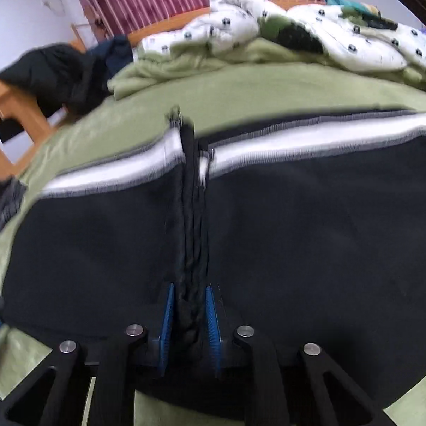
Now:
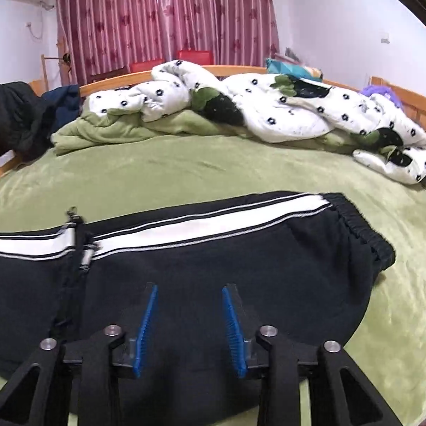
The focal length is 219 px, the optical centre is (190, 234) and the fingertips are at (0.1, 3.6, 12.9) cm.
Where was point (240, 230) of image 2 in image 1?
[379, 142]
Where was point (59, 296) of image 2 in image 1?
[174, 223]
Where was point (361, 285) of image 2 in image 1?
out of view
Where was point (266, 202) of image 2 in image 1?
[393, 114]
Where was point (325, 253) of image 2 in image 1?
out of view
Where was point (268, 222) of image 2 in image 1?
[402, 137]
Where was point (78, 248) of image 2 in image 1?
[192, 153]
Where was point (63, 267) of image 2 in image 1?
[173, 180]
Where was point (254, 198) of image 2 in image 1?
[380, 108]
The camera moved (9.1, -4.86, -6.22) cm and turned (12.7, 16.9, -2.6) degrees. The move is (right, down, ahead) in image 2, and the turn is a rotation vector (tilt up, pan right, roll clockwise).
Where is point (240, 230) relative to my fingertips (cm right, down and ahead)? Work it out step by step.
Match in image 1: (379, 142)
Lens distortion: too large to triangulate
Depth by eye ≈ 28.5 cm
Right of the camera = (x − centre x) × depth / focal length = (240 − 190) × 28.5 / 219 = 6.5 cm
Down from the camera = (y − centre y) × depth / focal length = (230 − 234) × 28.5 / 219 = -0.5 cm
From the fingertips = (right, down, depth) − fingertips = (6.5, -0.5, 28.5) − (0.1, 3.6, 12.9) = (6.4, -4.1, 15.6) cm
Is that point where the fingertips would close? no
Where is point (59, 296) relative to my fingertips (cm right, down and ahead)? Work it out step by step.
Match in image 1: (174, 223)
Lens distortion: too large to triangulate
Depth by eye ≈ 20.4 cm
Right of the camera ≈ -14.5 cm
Down from the camera ≈ 6.9 cm
From the fingertips = (right, down, depth) − fingertips = (-14.5, 6.9, 20.4) − (0.1, 3.6, 12.9) = (-14.6, 3.3, 7.5) cm
Is that point where the fingertips would close? no
